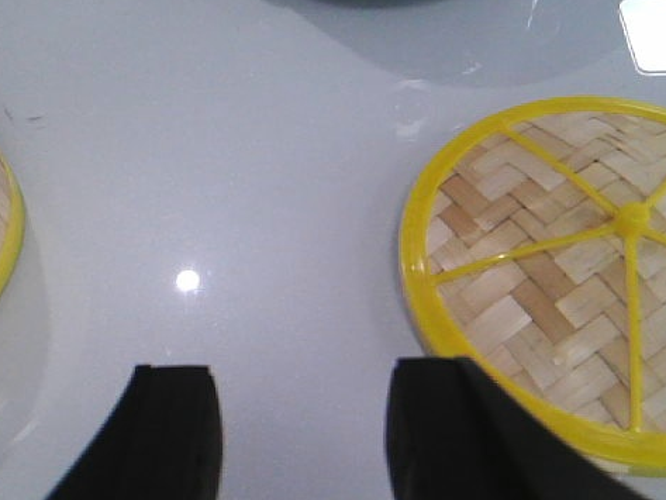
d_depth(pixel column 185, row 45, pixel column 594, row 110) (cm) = 8.0
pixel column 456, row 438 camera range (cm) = 9.4
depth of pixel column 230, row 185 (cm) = 43.1
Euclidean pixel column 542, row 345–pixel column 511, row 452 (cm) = 26.4
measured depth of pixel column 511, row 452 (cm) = 8.5
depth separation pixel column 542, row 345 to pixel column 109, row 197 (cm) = 9.2
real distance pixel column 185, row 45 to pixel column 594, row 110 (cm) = 28.4
